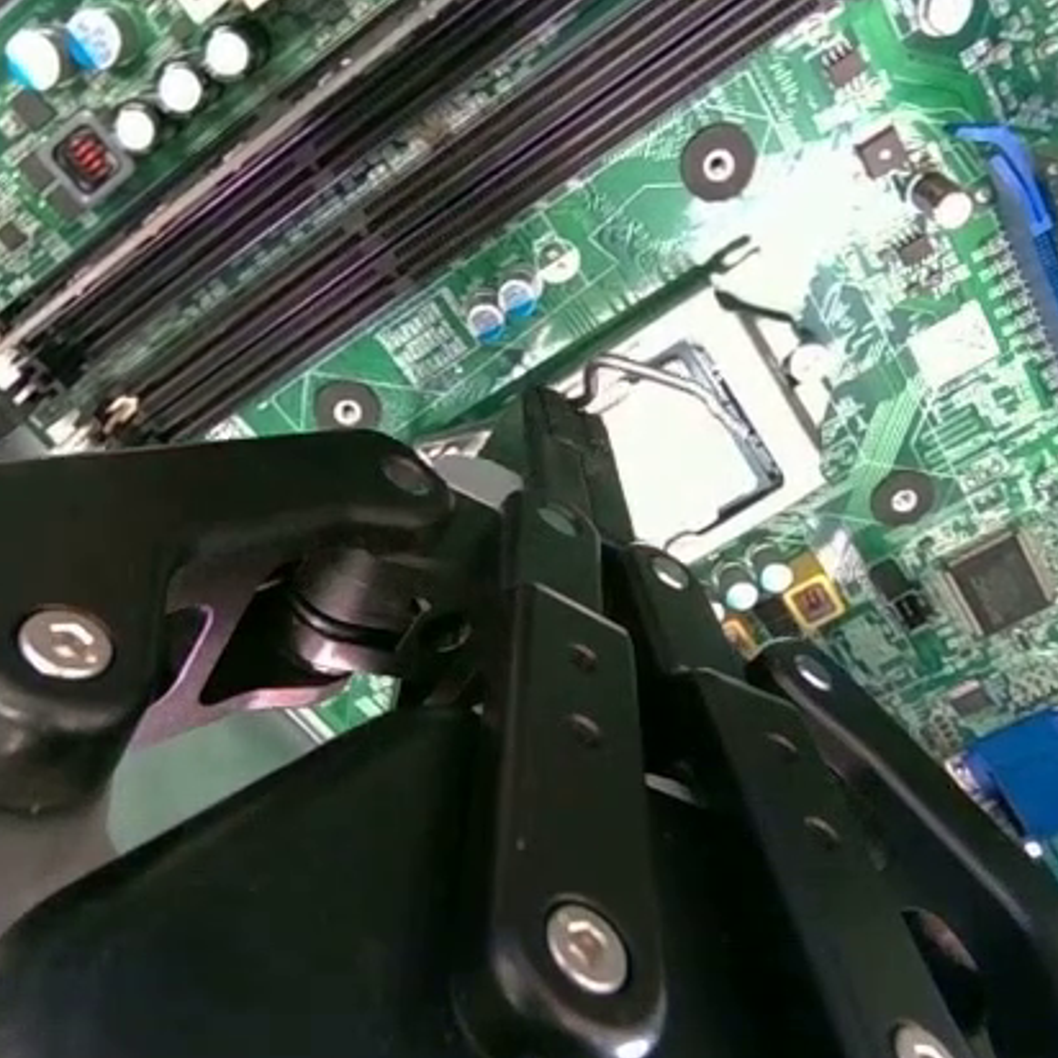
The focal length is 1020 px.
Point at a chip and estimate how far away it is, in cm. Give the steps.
Pixel: (997, 584)
Edge pixels: (960, 604), (1035, 565)
Size in the image = sqrt((1035 - 960)^2 + (604 - 565)^2) = 85 px
Actual size: about 1.6 cm
Distance = focal length * actual size / size in the image = 1020 * 1.6 / 85 = 19.2 cm
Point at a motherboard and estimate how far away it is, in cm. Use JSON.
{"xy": [751, 181], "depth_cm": 16.5}
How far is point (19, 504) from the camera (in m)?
0.08
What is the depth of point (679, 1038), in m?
0.07
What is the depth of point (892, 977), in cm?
7.3
